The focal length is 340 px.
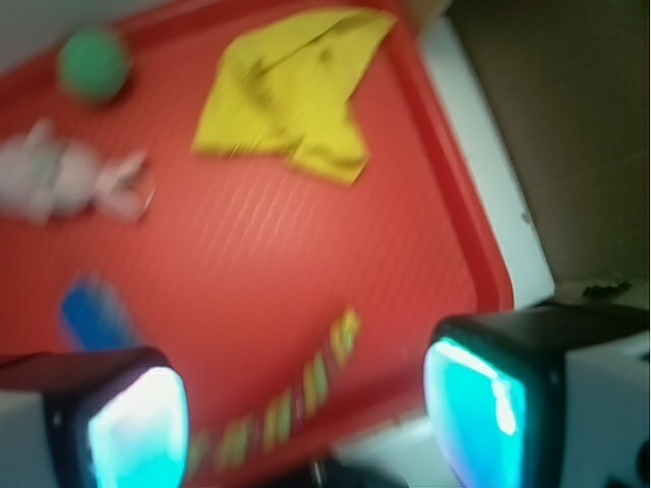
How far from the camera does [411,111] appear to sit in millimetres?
230

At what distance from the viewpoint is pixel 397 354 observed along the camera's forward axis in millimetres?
222

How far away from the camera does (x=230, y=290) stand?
0.22 metres

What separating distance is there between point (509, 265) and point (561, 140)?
9.1 centimetres

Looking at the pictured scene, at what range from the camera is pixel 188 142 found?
0.727 ft

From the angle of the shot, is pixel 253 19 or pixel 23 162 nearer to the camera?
pixel 23 162

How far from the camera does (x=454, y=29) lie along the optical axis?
242mm

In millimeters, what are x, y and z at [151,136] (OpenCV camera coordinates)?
(-106, -75, 220)

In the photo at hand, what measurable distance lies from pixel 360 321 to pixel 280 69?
17.5 centimetres

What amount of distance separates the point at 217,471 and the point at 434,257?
0.637 ft

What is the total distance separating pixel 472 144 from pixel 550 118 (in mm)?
53

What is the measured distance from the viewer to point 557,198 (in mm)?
214

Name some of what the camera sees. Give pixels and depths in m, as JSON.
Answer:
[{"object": "cloth", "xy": [296, 96], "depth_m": 0.211}]

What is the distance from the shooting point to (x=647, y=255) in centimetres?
16.7

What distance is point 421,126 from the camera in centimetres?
22.6

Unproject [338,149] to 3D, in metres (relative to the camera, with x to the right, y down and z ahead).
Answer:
(0.018, -0.061, 0.206)
